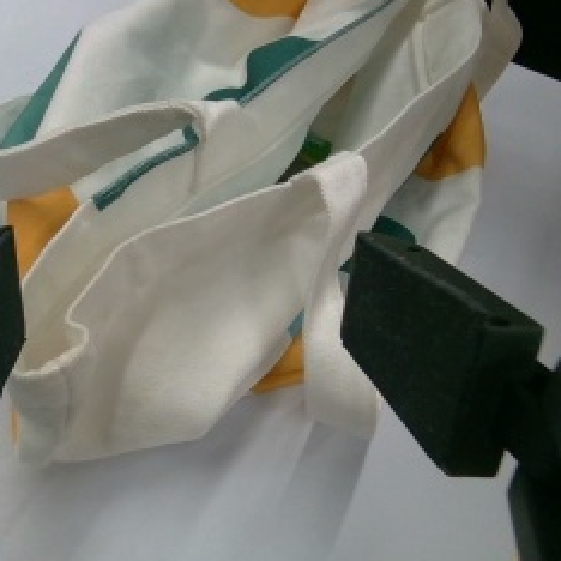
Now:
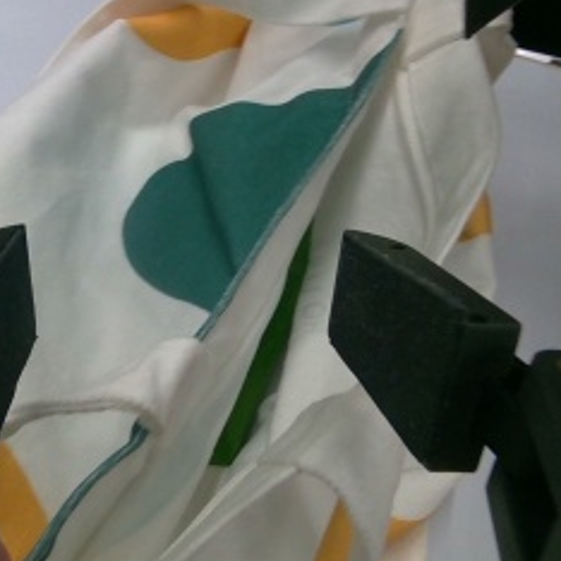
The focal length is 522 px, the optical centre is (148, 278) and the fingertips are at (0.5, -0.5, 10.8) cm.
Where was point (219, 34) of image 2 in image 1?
[283, 1]
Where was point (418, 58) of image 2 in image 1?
[433, 10]
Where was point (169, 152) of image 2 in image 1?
[227, 82]
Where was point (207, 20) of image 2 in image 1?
out of view
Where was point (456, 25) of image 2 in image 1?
out of view
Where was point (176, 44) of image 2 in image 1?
out of view
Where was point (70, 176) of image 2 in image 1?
[151, 69]
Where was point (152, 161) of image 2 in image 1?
[213, 85]
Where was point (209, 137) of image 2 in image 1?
[262, 66]
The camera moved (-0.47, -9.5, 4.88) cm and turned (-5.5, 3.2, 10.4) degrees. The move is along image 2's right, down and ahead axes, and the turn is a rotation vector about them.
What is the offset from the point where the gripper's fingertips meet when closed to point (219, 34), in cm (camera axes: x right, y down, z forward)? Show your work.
Same point in image 1: (283, 1)
Lens distortion: small
Corrected for the turn = (283, 1) rotated by (5.5, -3.2, -10.4) degrees = (200, -82)
Disparity in y = -82 - 34 = -116 px
Pixels from centre = -82 - 278 = -360 px
Depth = (focal length × move down - pixels from centre × move ahead) / disparity = (522 × (-9.5) - (-360) × 4.88) / (-116) = (-4959 - (-1756.8)) / (-116) = -3202.2 / (-116) = 27.6 cm
Right of the camera = (x - centre x) × depth / focal length = (219 - 148) × 27.6 / 522 = 3.8 cm
Down from the camera = (y - centre y) × depth / focal length = (34 - 278) × 27.6 / 522 = -12.9 cm
From the fingertips = (right, down, depth) - fingertips = (3.8, -12.9, 27.6) - (0.5, -0.5, 10.8) = (3.3, -12.4, 16.8) cm
Is that point where the fingertips would close? no
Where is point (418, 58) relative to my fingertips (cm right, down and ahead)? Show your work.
Same point in image 1: (433, 10)
Lens distortion: small
Corrected for the turn = (433, 10) rotated by (5.5, -3.2, -10.4) degrees = (353, -96)
Disparity in y = -96 - 58 = -154 px
Pixels from centre = -96 - 278 = -374 px
Depth = (focal length × move down - pixels from centre × move ahead) / disparity = (522 × (-9.5) - (-374) × 4.88) / (-154) = (-4959 - (-1825.12)) / (-154) = -3133.88 / (-154) = 20.3 cm
Right of the camera = (x - centre x) × depth / focal length = (418 - 148) × 20.3 / 522 = 10.5 cm
Down from the camera = (y - centre y) × depth / focal length = (58 - 278) × 20.3 / 522 = -8.6 cm
From the fingertips = (right, down, depth) - fingertips = (10.5, -8.6, 20.3) - (0.5, -0.5, 10.8) = (10.0, -8.1, 9.5) cm
Is that point where the fingertips would close? no
